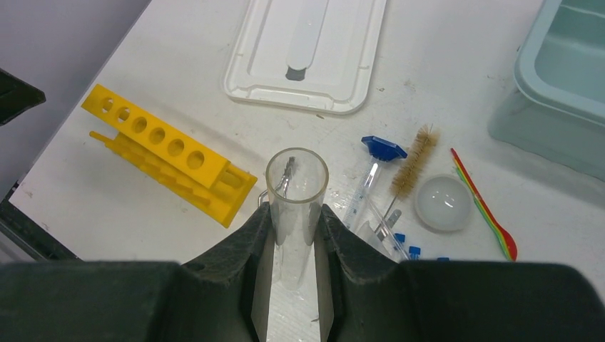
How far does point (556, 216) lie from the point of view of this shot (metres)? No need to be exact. 0.35 metres.
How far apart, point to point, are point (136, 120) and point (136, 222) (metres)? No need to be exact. 0.15 metres.
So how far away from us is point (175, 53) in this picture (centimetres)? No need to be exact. 52 centimetres.
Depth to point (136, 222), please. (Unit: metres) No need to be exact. 0.45 metres.
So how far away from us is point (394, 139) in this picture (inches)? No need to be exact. 16 inches.
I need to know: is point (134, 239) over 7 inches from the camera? Yes.
